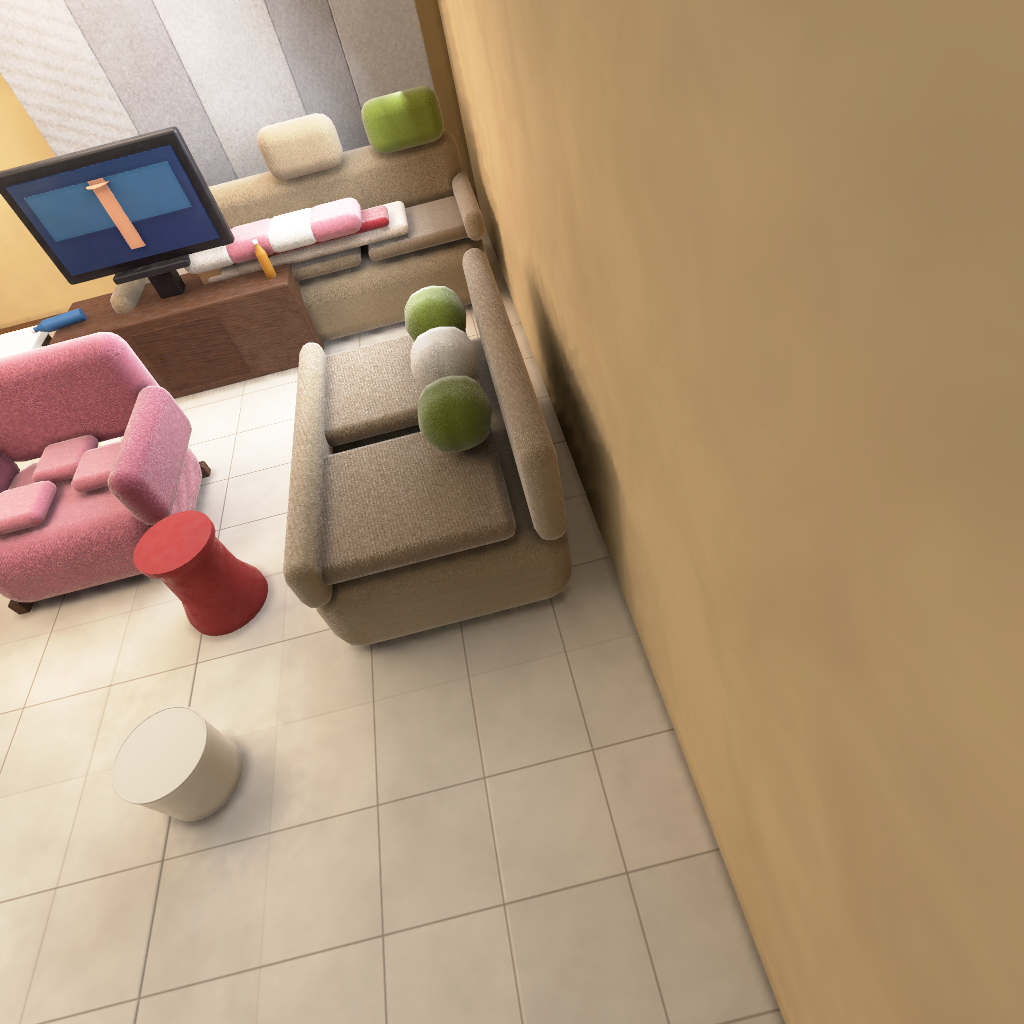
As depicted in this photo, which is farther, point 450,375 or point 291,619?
point 291,619

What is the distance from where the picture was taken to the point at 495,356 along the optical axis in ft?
7.384

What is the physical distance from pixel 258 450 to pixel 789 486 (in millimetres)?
3252

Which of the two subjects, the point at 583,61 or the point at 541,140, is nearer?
the point at 583,61

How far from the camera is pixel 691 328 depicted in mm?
981

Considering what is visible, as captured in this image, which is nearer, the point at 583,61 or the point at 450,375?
the point at 583,61

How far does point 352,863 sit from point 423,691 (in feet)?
1.982

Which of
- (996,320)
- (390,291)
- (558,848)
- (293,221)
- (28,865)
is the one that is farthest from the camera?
(390,291)

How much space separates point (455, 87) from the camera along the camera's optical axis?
424.6 cm

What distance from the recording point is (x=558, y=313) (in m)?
2.289

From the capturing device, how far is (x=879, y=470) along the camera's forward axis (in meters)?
0.588

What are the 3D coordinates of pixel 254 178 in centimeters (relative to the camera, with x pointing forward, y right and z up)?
(389.7, -163.3, 211.5)

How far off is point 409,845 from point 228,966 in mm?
620

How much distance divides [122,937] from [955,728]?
2467 millimetres

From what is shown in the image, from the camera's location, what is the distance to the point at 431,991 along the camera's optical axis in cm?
174.8

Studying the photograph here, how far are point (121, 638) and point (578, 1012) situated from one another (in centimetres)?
236.4

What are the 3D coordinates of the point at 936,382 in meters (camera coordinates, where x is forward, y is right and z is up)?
(0.485, 0.335, 0.102)

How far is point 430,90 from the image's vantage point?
3.657m

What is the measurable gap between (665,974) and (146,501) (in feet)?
8.374

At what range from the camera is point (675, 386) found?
3.730ft

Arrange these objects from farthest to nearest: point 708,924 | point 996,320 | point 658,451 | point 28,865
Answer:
point 28,865, point 708,924, point 658,451, point 996,320

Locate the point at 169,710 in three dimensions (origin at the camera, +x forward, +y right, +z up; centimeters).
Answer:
(216.2, -120.5, -69.9)

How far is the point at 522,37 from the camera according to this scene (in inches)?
66.07
